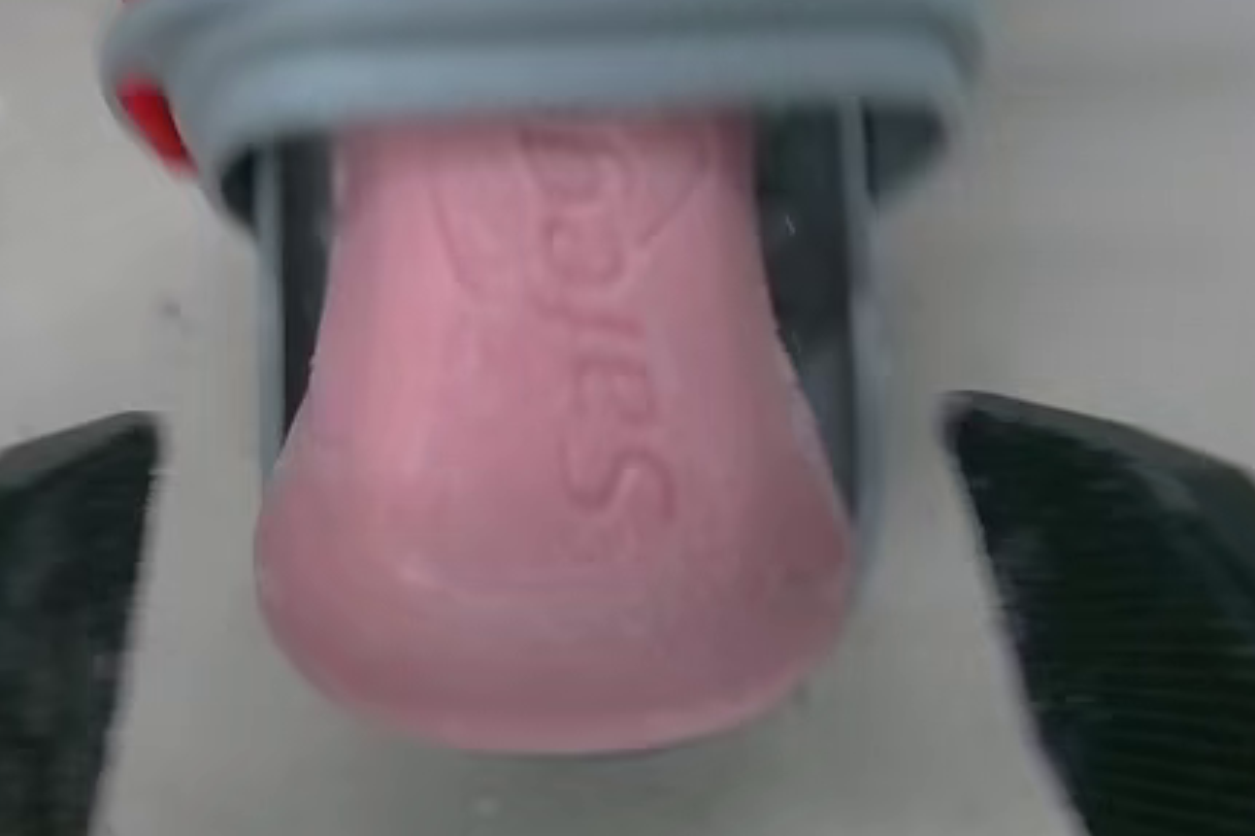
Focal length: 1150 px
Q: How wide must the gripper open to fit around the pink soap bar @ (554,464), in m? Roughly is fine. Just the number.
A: 0.04
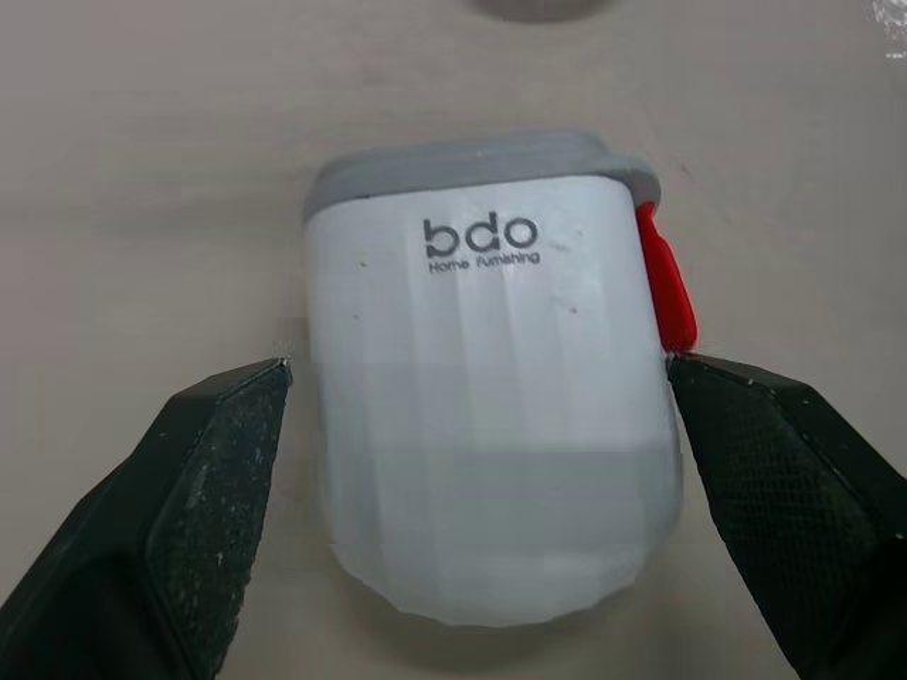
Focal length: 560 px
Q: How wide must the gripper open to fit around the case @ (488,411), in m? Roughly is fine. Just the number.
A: 0.06
